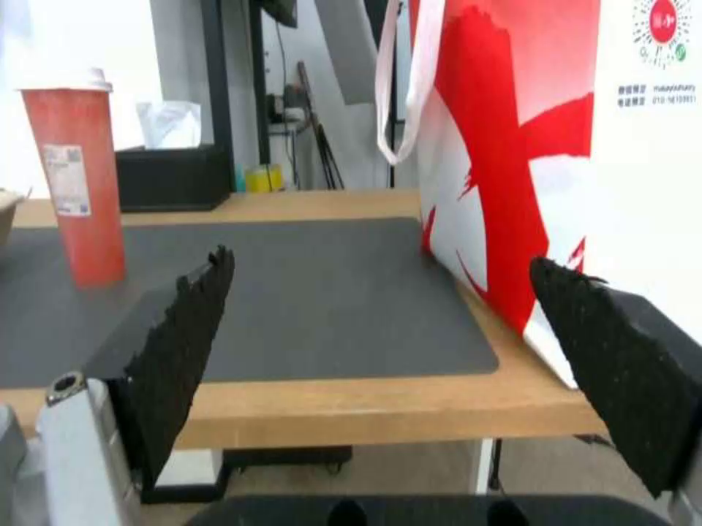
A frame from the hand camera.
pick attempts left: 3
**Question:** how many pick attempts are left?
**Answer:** there are 3 pick attempts left.

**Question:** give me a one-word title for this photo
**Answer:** workspace

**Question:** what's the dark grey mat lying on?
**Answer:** on the wooden table

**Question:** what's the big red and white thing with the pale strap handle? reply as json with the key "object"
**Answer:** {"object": "bag"}

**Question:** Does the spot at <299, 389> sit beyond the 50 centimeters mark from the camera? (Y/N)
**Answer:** N.

